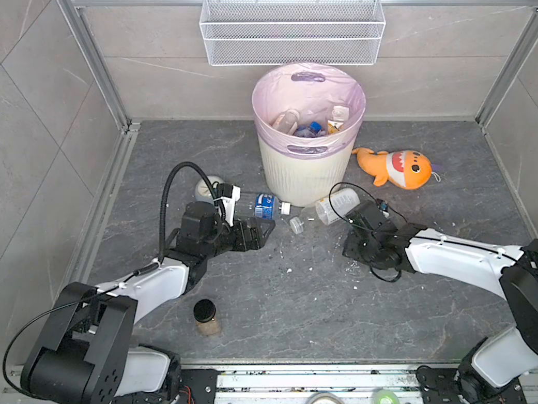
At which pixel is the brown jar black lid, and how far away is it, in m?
(204, 312), 0.758 m
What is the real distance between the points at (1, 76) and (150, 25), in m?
0.382
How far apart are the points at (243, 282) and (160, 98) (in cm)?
63.7
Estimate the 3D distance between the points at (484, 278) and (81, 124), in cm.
100.6
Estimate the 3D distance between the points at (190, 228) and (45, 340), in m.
0.289
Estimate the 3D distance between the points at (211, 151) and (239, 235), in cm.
42.0
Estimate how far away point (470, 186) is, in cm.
106.9
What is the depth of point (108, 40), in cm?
104.3
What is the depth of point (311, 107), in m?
1.035
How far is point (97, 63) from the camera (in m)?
1.054
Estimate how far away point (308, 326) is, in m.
0.834
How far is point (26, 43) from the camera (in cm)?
79.3
